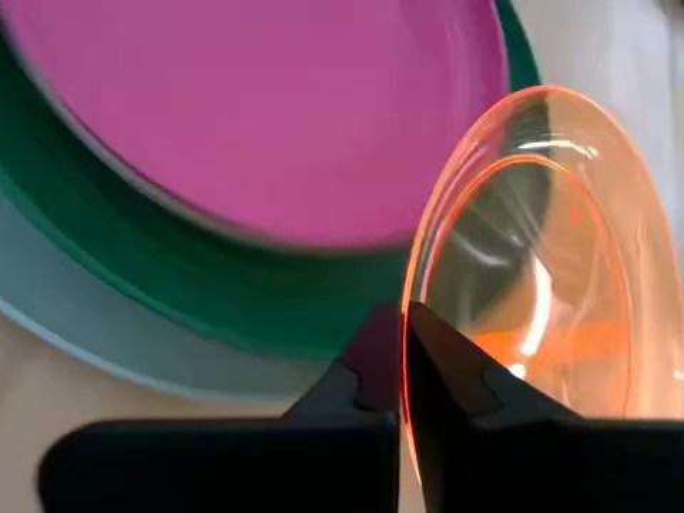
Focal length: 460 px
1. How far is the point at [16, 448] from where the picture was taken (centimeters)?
About 13.3 cm
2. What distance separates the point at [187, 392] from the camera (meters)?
About 0.154 m
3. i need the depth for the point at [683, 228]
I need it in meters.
About 0.376 m
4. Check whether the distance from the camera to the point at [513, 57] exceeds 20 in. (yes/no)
No
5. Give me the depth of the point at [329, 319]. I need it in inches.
About 6.3 in
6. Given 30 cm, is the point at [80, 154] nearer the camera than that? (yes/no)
Yes
